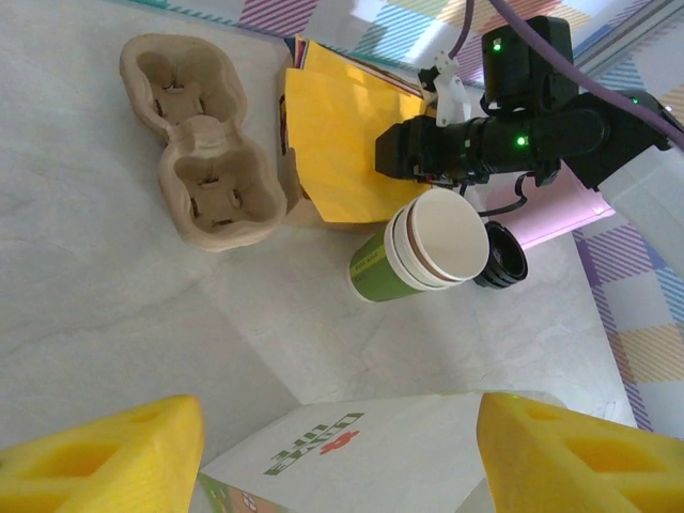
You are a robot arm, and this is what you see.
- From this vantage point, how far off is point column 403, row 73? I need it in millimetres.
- Point column 403, row 73 sits about 675 millimetres away.
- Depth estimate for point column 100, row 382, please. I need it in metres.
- It's 0.334 metres away.
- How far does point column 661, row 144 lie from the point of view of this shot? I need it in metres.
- I'd estimate 0.291 metres.
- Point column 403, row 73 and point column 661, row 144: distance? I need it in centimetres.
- I'd say 45.8 centimetres.
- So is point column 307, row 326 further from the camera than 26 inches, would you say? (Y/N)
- N
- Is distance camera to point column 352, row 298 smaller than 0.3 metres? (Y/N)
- N
